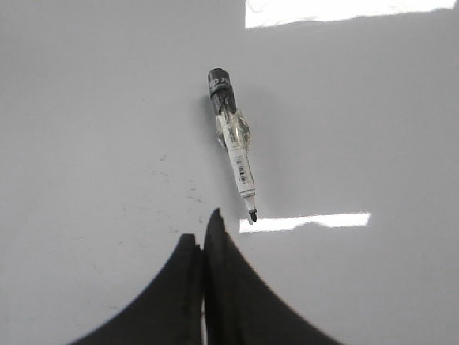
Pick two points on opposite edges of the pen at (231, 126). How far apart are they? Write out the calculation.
Physical span ≈ 11.8 cm
Edges: (212, 69), (255, 198)
Span in the image = √((255 − 212)² + (198 − 69)²) = 136 px
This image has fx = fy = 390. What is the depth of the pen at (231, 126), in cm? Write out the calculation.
Depth = focal length × physical span / span in the image = 390 × 11.8 / 136 = 33.8 cm
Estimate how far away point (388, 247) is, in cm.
33.4
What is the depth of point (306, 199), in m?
0.34
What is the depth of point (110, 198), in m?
0.35
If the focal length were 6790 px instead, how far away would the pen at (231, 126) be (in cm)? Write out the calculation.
Depth = focal length × physical span / span in the image = 6790 × 11.8 / 136 = 589.1 cm
